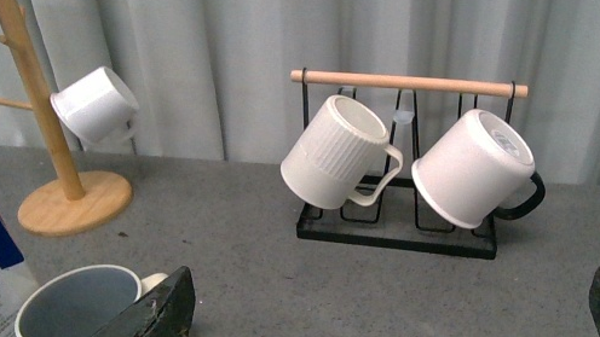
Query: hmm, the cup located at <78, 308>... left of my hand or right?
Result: left
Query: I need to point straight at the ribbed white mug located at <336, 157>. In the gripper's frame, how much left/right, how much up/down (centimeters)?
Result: left: 1.5 cm, down: 15.9 cm
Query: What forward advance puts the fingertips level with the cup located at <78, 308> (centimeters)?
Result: roughly 19.5 cm
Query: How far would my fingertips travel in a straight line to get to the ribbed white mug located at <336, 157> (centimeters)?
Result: roughly 38.1 cm
